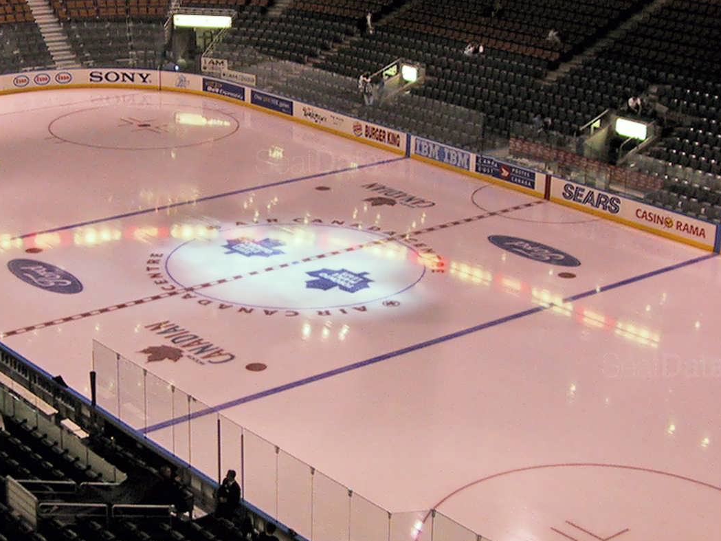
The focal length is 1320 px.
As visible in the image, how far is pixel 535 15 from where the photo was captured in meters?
36.7

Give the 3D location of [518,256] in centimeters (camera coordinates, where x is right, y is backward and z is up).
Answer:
(312, -2628, 28)

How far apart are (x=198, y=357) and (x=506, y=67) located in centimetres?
1693

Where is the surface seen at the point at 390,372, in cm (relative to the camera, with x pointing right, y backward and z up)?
(46, -2047, -158)

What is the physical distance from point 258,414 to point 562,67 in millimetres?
18564

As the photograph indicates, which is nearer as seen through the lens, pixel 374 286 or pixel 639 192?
pixel 374 286

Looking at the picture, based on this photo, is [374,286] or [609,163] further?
[609,163]

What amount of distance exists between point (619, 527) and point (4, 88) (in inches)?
1041

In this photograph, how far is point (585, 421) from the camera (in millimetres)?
19051

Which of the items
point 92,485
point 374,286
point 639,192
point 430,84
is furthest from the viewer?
point 430,84

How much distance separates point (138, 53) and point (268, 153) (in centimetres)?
850

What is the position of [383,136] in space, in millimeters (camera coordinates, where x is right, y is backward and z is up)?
(590, -33731, 3414)

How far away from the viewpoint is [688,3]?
35.0 metres

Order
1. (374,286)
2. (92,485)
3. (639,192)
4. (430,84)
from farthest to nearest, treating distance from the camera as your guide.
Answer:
(430,84) > (639,192) > (374,286) > (92,485)

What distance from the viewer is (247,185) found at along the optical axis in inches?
1187

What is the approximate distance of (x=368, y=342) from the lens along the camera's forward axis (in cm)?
2162

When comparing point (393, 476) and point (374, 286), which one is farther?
point (374, 286)

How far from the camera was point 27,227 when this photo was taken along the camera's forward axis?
26.6 metres

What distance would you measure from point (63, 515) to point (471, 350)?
28.7ft

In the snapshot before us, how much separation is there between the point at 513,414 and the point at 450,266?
665 centimetres

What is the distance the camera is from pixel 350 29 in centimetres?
3870

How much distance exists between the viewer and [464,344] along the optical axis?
2169 centimetres

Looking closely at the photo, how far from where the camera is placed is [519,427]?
18780mm
